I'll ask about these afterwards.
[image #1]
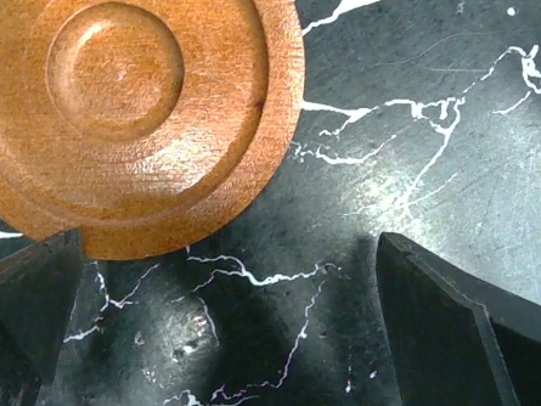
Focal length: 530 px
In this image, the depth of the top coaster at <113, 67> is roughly 6.0 inches.
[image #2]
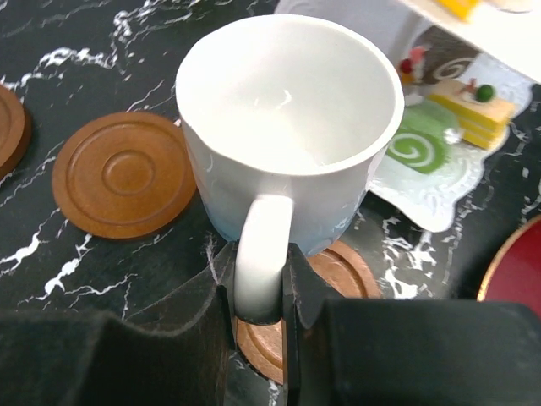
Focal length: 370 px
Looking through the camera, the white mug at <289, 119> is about 7.4 inches away.
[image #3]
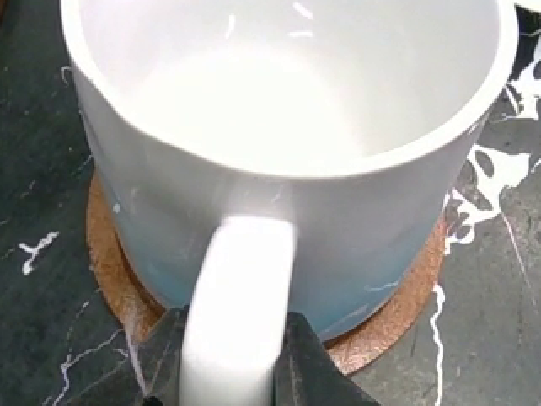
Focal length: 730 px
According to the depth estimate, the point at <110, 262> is 8.5 inches from the camera.
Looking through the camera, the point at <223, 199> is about 5.0 inches away.
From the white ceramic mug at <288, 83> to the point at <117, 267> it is 3.0 inches.
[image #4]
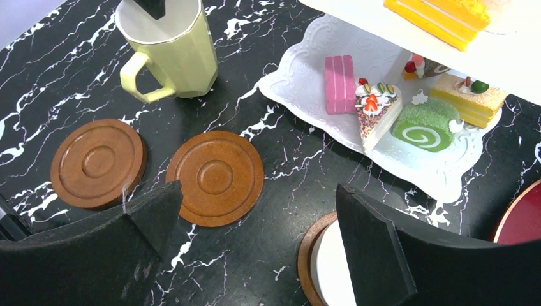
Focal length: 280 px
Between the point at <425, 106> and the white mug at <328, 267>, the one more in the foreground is the white mug at <328, 267>.
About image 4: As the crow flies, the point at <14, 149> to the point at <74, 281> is 15.4 inches.
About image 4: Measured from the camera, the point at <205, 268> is 11.1 inches away.
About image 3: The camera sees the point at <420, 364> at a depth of 8.6 inches.
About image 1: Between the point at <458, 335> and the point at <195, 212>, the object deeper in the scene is the point at <195, 212>.
